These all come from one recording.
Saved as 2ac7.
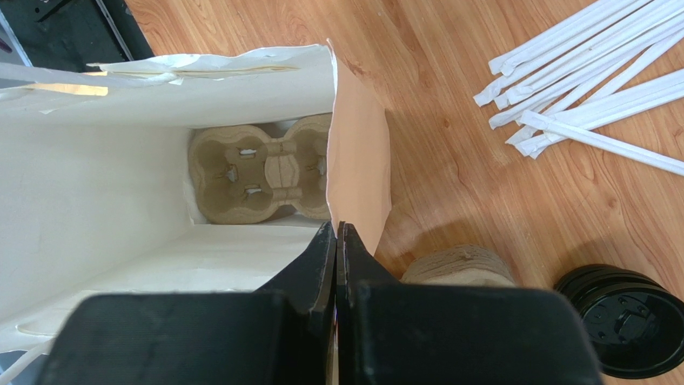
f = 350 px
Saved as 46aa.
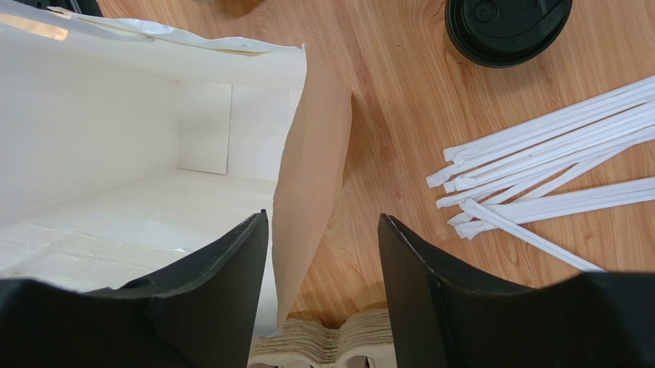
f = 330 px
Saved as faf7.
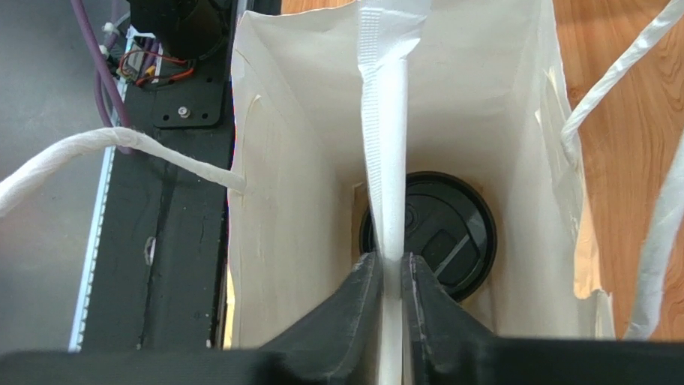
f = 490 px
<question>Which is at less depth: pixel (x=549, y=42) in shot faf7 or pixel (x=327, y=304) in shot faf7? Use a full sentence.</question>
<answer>Of the two, pixel (x=549, y=42) in shot faf7 and pixel (x=327, y=304) in shot faf7, the one nearest the camera is pixel (x=327, y=304) in shot faf7.</answer>
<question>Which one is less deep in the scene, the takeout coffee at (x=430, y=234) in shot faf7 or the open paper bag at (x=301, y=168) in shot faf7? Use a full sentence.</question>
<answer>Between the takeout coffee at (x=430, y=234) in shot faf7 and the open paper bag at (x=301, y=168) in shot faf7, the one that comes first in depth is the open paper bag.</answer>
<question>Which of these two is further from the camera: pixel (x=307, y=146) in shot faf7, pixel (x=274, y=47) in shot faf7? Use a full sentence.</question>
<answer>Between pixel (x=274, y=47) in shot faf7 and pixel (x=307, y=146) in shot faf7, the one that lies farther from the camera is pixel (x=307, y=146) in shot faf7.</answer>
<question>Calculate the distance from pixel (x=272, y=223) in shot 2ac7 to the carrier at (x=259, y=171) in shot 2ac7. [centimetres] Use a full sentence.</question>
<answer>Between pixel (x=272, y=223) in shot 2ac7 and the carrier at (x=259, y=171) in shot 2ac7, the distance is 6.3 cm.</answer>
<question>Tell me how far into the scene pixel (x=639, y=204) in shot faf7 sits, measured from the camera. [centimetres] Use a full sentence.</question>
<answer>Pixel (x=639, y=204) in shot faf7 appears at a camera distance of 39.6 cm.</answer>
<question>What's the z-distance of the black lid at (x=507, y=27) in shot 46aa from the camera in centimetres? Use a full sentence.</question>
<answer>The camera sees the black lid at (x=507, y=27) in shot 46aa at a depth of 24.3 cm.</answer>
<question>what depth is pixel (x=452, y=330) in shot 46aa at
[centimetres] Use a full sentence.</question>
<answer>Pixel (x=452, y=330) in shot 46aa sits 6.3 cm from the camera.</answer>
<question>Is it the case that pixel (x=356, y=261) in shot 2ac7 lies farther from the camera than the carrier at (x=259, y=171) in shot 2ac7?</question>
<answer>nope</answer>
